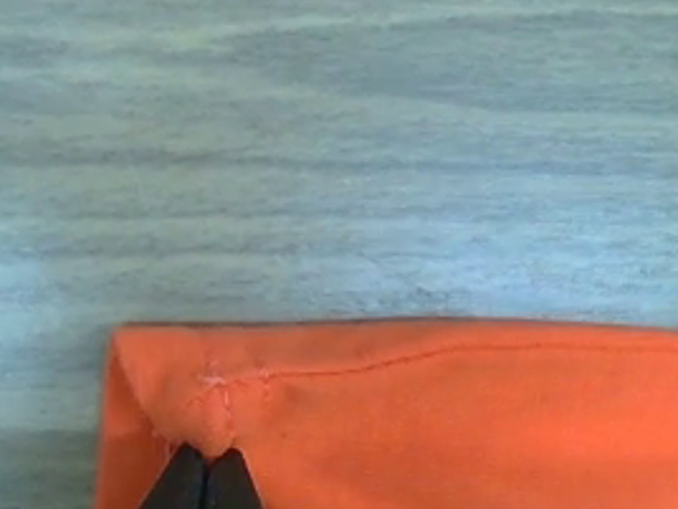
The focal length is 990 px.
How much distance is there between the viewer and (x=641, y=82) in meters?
0.17

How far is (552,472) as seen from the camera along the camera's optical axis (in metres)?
0.16

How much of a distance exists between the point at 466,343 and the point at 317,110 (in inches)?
1.73

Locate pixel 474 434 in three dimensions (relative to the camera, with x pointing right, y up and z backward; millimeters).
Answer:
(22, -29, -161)

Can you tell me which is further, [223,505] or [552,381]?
[552,381]

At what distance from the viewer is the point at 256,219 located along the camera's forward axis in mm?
157

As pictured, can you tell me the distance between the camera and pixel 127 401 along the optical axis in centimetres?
15.2

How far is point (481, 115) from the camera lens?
0.538 feet

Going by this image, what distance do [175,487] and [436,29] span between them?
8.5cm

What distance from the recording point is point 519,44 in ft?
0.54

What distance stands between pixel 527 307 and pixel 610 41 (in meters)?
0.04

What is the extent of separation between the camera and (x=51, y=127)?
150 mm

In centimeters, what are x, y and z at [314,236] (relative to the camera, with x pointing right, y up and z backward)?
(-0.4, 0.3, -15.9)

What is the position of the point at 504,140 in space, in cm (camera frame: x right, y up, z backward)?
(2.6, 1.8, -16.5)

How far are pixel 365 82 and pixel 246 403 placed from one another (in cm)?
5.4

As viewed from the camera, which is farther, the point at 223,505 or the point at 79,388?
the point at 79,388

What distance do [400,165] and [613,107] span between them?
3.7 centimetres

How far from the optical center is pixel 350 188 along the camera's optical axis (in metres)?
0.16

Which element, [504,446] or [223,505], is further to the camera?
[504,446]

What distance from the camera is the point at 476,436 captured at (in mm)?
161
